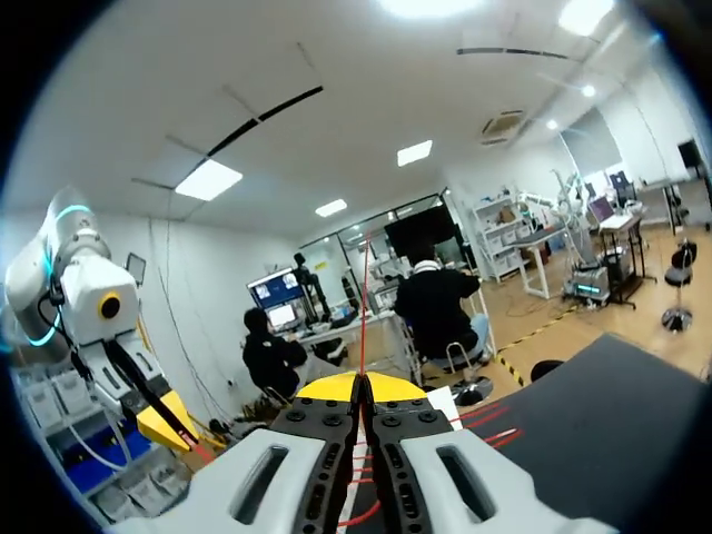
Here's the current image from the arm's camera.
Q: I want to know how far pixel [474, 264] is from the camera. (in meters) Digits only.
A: 5.67
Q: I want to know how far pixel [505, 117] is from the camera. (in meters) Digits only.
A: 2.62
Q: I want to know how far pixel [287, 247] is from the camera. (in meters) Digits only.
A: 5.73
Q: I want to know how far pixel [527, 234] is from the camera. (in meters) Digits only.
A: 3.82
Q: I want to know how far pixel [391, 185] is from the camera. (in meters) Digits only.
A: 4.71
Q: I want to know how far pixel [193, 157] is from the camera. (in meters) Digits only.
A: 1.52
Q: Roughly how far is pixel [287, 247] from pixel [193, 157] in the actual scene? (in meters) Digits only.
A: 4.24
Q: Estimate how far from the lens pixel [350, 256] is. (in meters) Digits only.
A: 5.57
